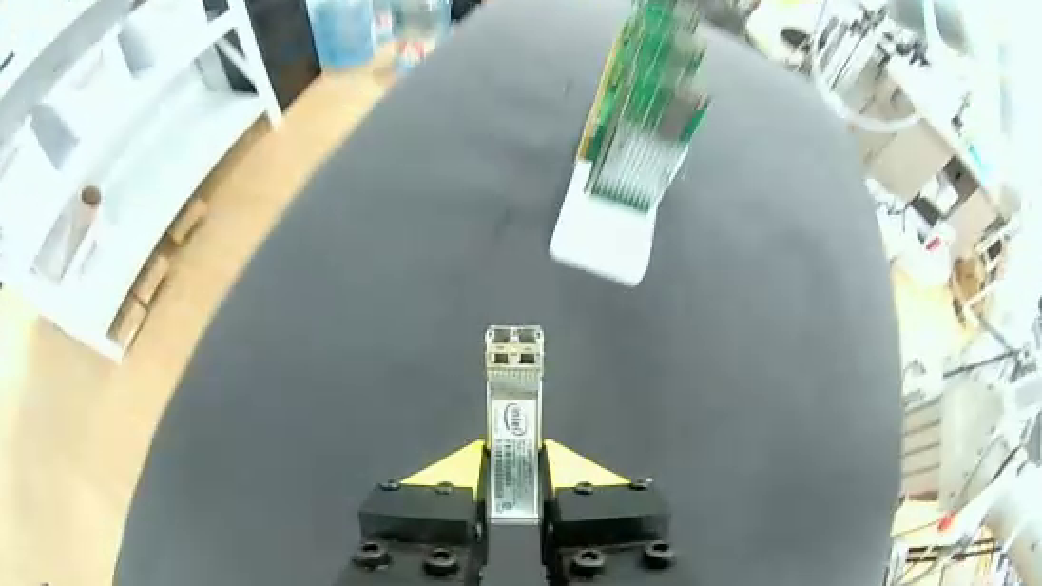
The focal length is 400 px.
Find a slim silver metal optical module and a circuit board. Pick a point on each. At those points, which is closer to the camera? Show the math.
Slim silver metal optical module: at (514, 347), depth: about 11.9 cm
Circuit board: at (649, 109), depth: about 21.6 cm
Comparison: 11.9 < 21.6
Closer: slim silver metal optical module
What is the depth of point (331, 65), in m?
1.579
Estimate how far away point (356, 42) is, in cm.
150.1
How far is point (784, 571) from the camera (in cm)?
20.4
